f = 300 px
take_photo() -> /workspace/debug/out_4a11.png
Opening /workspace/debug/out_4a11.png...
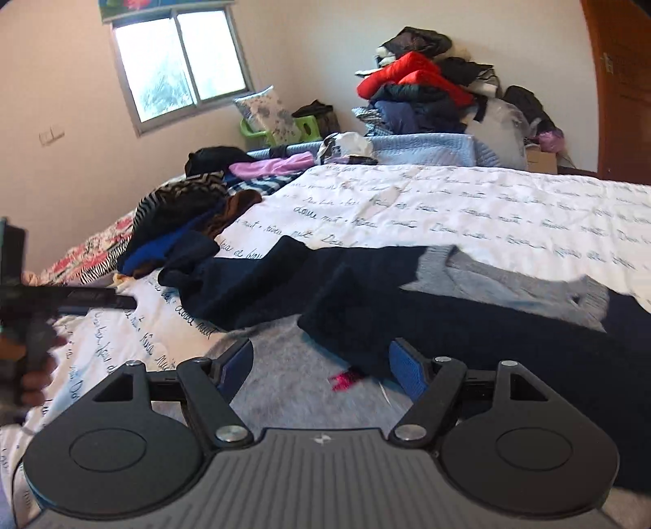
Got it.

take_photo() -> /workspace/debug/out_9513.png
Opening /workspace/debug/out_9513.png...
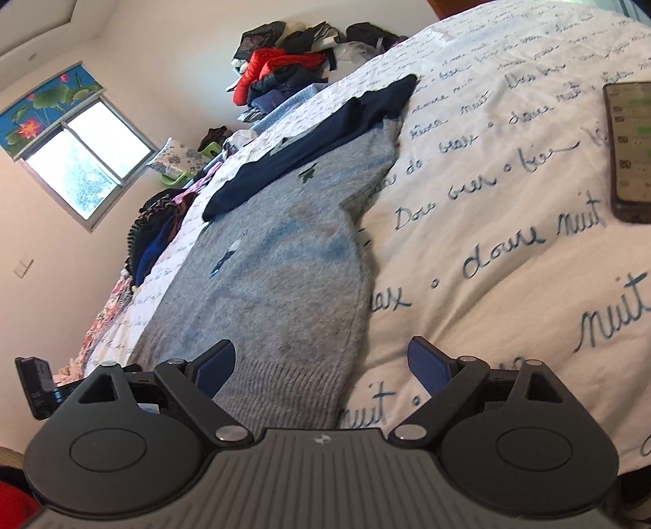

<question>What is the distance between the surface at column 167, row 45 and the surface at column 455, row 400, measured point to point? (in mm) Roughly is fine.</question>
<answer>Roughly 3397 millimetres.</answer>
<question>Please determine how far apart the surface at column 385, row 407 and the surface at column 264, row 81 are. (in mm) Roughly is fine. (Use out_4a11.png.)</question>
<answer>Best guess: 2838 millimetres.</answer>
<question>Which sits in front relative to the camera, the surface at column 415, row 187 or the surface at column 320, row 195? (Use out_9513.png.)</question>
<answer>The surface at column 415, row 187 is in front.</answer>
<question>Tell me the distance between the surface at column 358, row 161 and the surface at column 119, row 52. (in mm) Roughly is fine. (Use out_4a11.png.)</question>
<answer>roughly 1957 millimetres</answer>
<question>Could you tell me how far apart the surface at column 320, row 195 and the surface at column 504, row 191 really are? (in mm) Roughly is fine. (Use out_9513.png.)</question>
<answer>Looks like 188 millimetres.</answer>
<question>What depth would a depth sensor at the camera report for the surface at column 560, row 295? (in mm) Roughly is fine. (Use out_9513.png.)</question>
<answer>Close to 102 millimetres.</answer>
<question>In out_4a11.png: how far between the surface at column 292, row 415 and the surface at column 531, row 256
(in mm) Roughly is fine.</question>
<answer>Approximately 296 millimetres.</answer>
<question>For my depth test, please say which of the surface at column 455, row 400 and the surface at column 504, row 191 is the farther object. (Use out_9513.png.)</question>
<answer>The surface at column 504, row 191 is deeper.</answer>
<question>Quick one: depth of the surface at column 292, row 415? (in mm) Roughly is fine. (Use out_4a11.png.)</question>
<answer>The depth is 213 millimetres.</answer>
